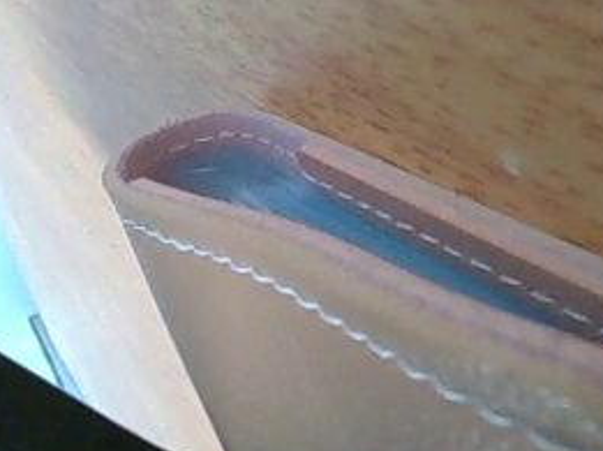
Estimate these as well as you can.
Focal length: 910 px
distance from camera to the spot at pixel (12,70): 23.2 centimeters
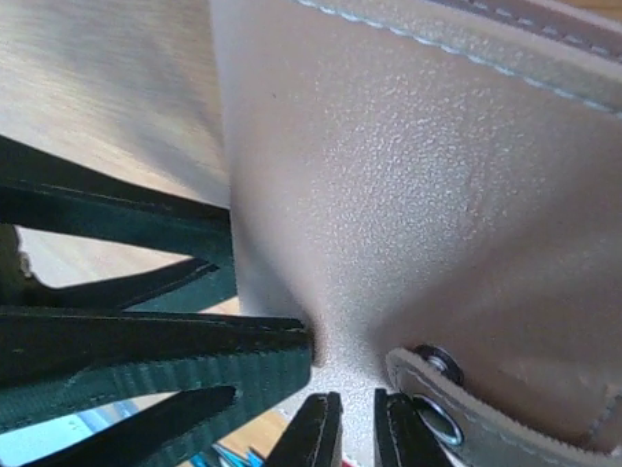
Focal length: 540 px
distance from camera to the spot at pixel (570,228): 5.2 centimeters
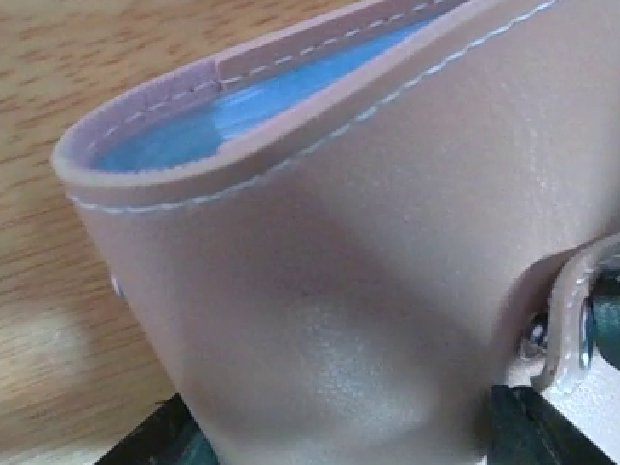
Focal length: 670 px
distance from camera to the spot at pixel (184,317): 6.9 centimeters
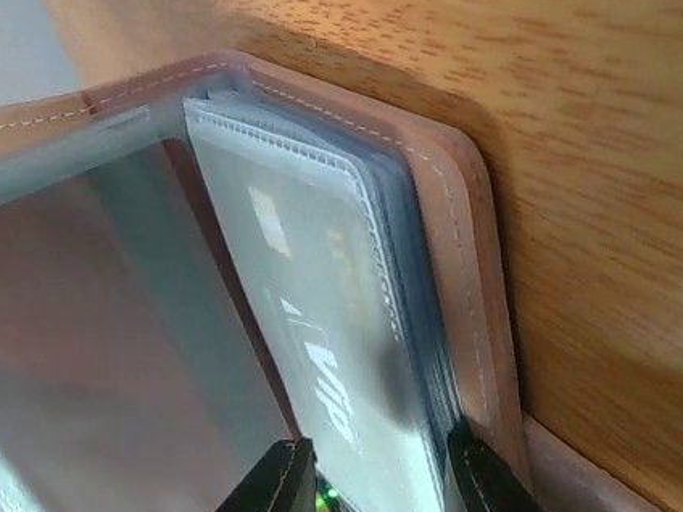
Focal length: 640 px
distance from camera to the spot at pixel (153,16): 16.4 centimeters
